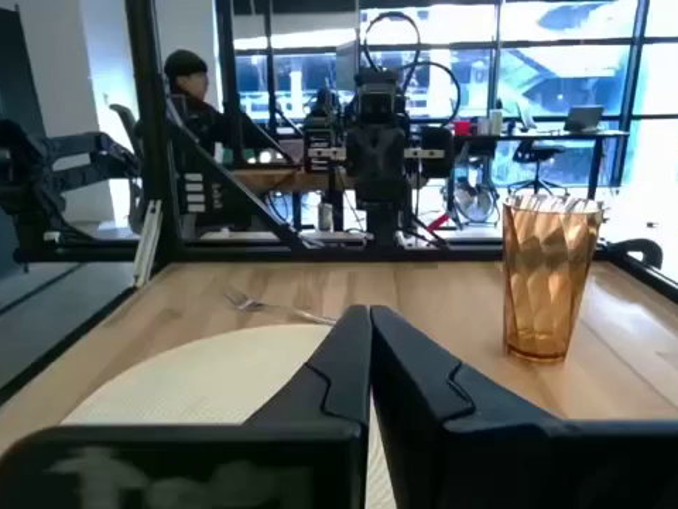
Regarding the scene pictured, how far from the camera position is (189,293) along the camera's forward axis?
646 millimetres

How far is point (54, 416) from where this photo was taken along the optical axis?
0.394 metres

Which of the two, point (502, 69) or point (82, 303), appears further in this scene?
point (502, 69)

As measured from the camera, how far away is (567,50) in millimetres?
3844

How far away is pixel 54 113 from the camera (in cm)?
332.1

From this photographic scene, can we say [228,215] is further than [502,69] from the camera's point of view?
No

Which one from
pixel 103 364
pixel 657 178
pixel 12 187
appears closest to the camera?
pixel 103 364

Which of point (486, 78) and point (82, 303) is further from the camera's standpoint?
point (486, 78)

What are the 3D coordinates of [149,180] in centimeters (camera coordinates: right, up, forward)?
(-30.4, 11.9, 73.0)

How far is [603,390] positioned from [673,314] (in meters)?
0.220

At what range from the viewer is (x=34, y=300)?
2.693m

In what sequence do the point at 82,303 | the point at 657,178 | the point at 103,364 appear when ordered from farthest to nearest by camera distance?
the point at 657,178, the point at 82,303, the point at 103,364

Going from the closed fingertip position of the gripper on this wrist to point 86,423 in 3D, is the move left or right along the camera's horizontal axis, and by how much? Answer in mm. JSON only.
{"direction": "left", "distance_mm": 219}

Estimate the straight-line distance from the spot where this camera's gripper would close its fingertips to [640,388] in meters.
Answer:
0.417

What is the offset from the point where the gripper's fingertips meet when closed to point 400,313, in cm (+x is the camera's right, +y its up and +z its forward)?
(6.7, -5.5, 46.5)

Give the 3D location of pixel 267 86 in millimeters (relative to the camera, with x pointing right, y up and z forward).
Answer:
(-562, 1314, 3591)

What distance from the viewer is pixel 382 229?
0.752 meters

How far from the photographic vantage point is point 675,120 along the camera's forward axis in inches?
155.15

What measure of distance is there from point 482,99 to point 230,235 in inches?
145.60

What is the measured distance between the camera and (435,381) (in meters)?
0.071

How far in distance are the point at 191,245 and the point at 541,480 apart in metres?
0.821

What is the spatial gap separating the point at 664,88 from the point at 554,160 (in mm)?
1062

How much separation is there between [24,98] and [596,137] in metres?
4.313

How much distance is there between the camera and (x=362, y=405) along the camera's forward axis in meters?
0.063

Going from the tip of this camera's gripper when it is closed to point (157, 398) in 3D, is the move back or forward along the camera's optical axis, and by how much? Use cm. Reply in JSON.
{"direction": "forward", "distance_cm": 30.5}

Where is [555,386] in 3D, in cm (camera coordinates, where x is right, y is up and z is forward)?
(19.9, -12.1, 42.3)

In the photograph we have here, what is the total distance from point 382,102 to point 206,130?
4.975 feet
